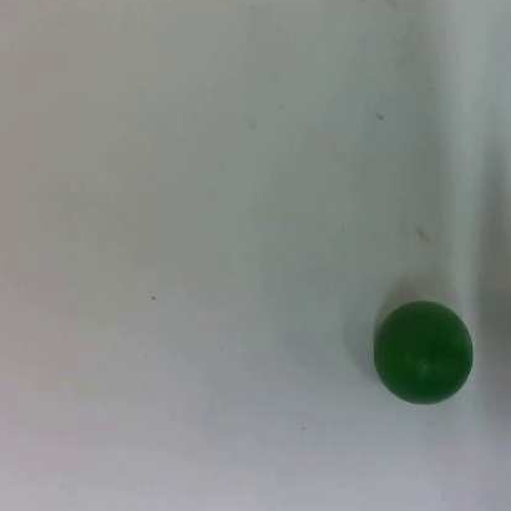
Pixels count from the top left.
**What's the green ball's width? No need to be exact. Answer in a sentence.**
The breadth of the green ball is about 4 cm.

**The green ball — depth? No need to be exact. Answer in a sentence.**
From where the picture was taken, the green ball is about 32 cm away.

